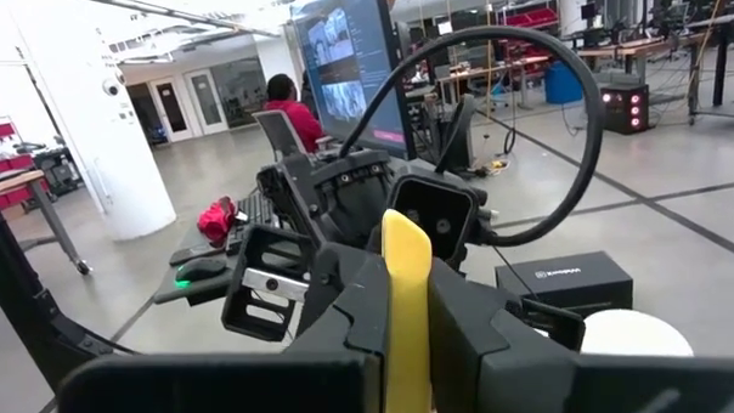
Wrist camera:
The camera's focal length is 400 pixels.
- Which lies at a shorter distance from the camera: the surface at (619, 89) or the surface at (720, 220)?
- The surface at (720, 220).
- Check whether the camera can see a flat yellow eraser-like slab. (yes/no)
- Yes.
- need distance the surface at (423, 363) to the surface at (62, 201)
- 7.15 m.
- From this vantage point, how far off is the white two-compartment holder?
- Not in view.
